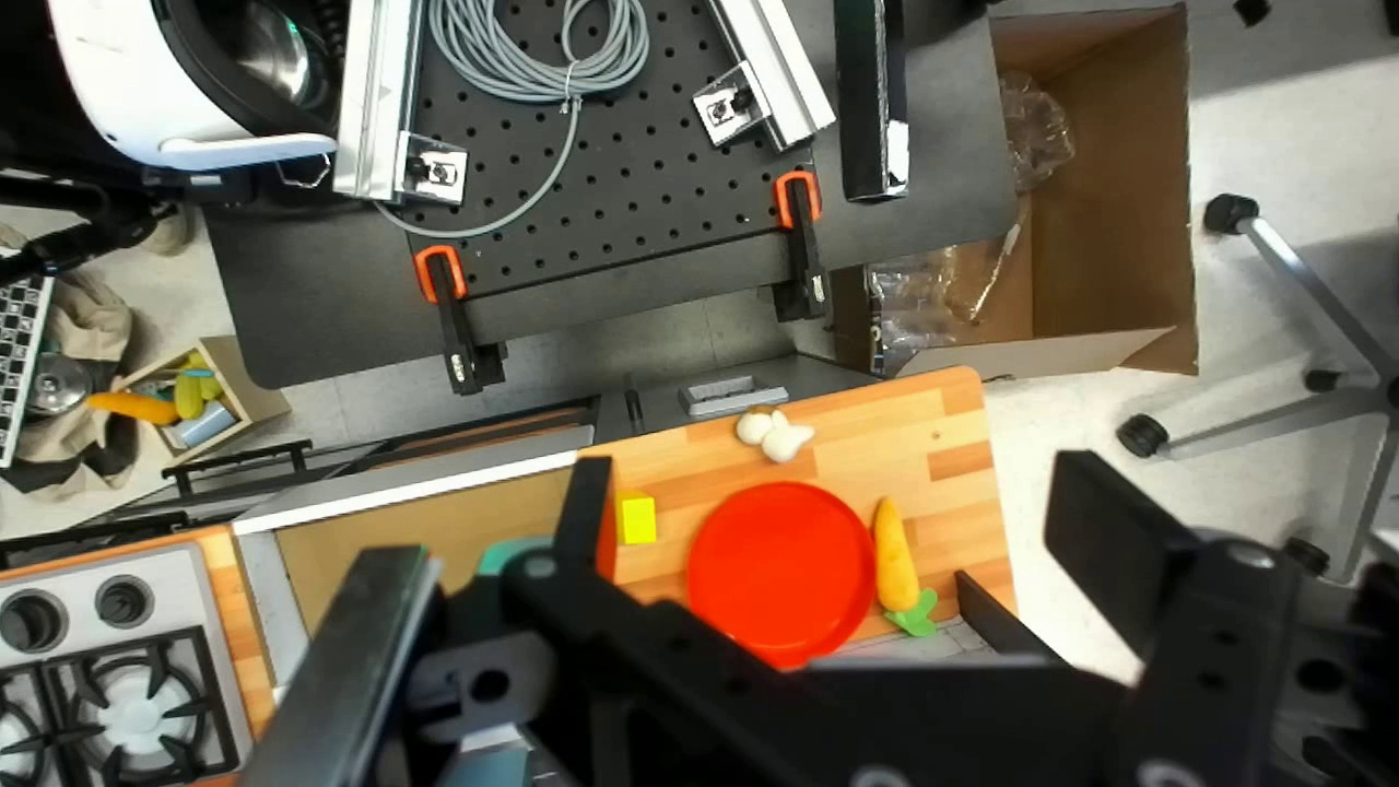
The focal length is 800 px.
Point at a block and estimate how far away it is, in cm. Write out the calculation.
Position in the image: (634, 501)
Edge pixels: (634, 491), (638, 544)
Size in pixels = sqrt((638 - 634)**2 + (544 - 491)**2) = 53 px
Physical size ~ 4.9 cm
Depth = focal length * physical size / size in pixels = 800 * 4.9 / 53 = 74.0 cm
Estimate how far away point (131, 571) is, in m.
0.727
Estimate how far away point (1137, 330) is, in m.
1.032
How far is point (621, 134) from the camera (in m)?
0.597
